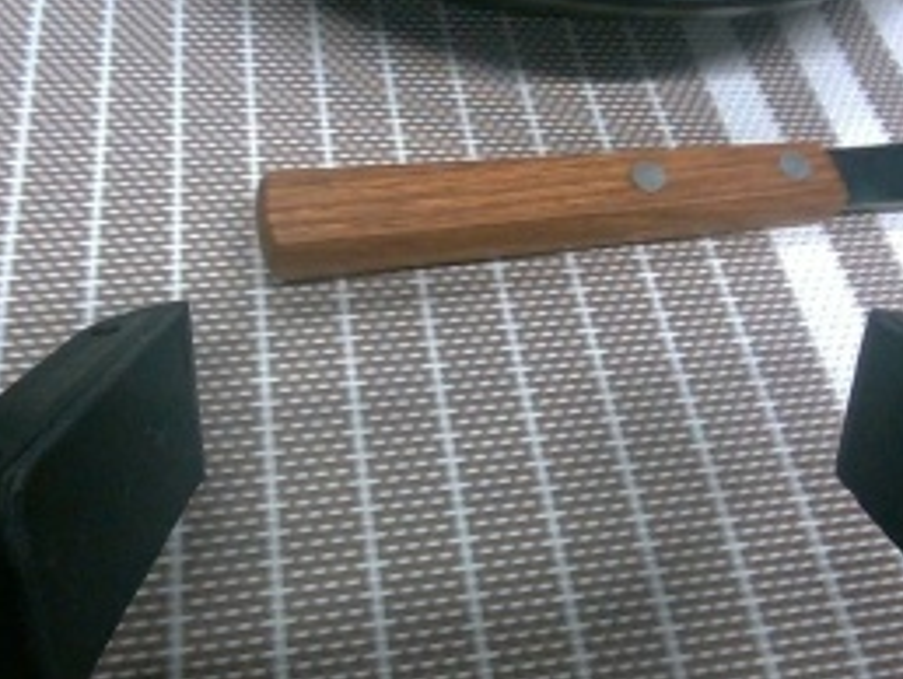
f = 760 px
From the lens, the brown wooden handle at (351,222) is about 11 centimetres away.
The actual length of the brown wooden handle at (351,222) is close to 10 centimetres.
